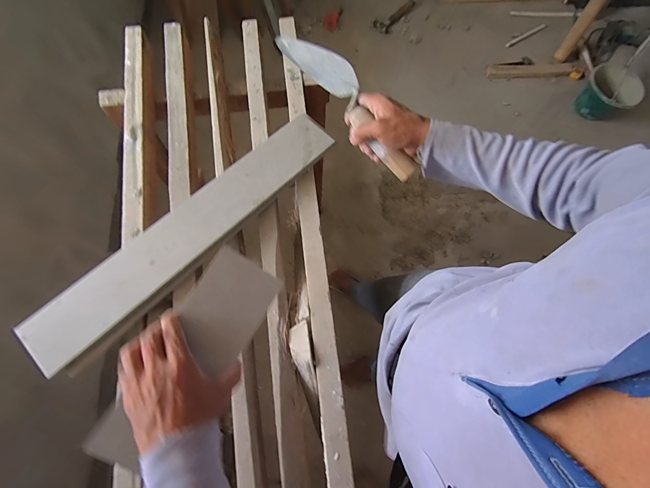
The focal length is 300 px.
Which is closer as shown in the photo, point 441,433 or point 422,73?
point 441,433

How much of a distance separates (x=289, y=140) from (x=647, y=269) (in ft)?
1.780

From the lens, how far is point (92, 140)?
100.5 cm

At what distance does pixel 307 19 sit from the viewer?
5.617ft

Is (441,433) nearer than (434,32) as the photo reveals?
Yes

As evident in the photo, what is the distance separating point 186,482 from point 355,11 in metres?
2.102

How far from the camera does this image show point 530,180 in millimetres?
382

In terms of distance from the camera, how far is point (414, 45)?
67.61 inches

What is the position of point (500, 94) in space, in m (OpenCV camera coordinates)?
(0.959, -0.816, 1.636)

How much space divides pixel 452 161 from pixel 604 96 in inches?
68.07

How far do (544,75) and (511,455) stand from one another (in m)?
2.173

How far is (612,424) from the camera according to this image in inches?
5.99

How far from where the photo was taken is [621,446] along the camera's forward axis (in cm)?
14.6

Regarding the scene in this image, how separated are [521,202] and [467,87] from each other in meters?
1.545

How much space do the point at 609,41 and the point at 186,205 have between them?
2428 mm

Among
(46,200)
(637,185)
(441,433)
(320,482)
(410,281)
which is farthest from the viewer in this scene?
(46,200)

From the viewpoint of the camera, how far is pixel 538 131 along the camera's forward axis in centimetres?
172.1

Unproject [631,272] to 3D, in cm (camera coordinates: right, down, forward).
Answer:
(18.0, 1.7, 17.6)

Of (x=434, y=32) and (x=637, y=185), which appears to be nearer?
(x=637, y=185)

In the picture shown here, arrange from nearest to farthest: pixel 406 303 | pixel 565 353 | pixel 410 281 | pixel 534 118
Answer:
1. pixel 565 353
2. pixel 406 303
3. pixel 410 281
4. pixel 534 118

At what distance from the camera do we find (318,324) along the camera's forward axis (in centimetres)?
51.1

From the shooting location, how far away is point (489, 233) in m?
1.446

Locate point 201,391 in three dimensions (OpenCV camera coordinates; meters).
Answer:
(-0.130, 0.154, 0.313)
